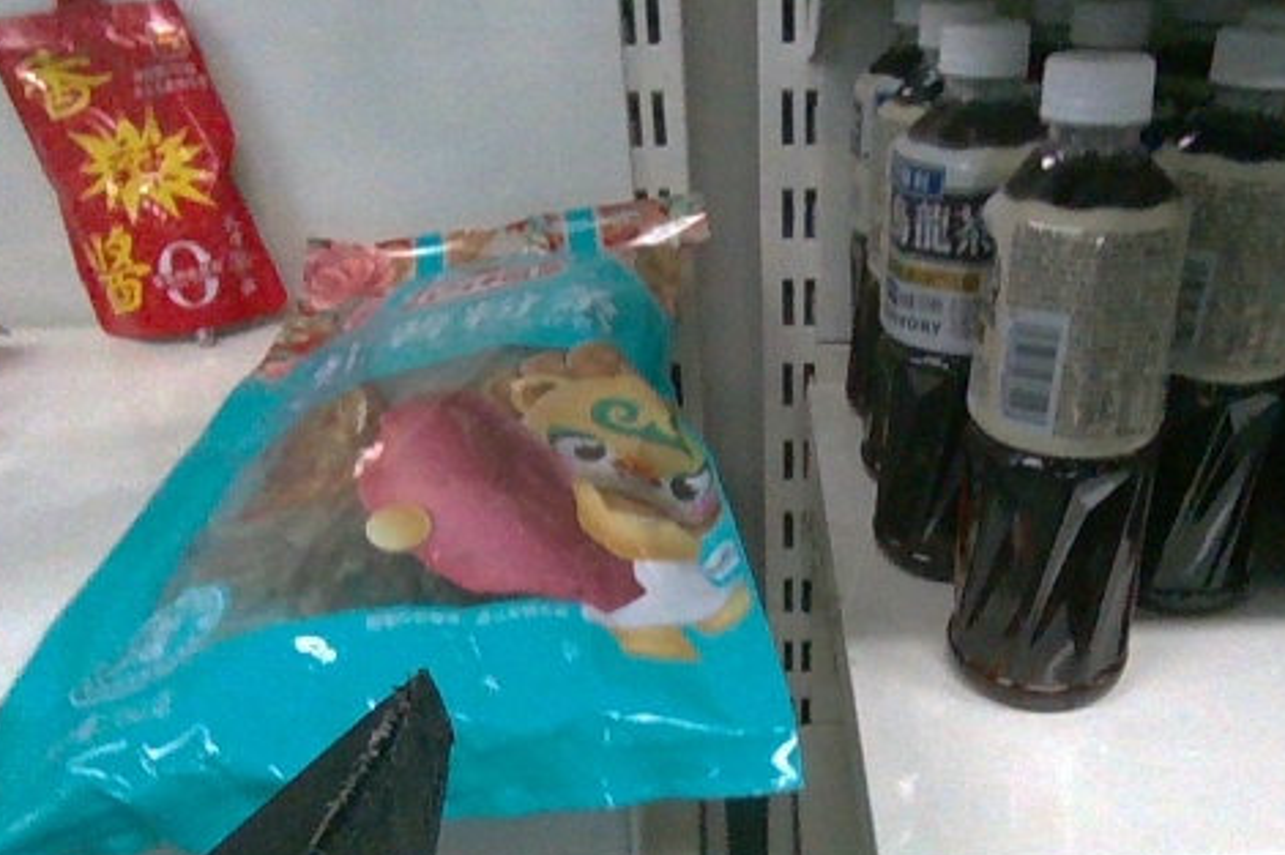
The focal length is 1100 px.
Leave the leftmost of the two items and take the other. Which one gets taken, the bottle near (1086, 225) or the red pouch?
The bottle

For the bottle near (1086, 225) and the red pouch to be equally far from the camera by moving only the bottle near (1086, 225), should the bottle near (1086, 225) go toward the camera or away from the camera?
Away from the camera

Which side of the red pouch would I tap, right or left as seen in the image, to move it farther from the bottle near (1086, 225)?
Right

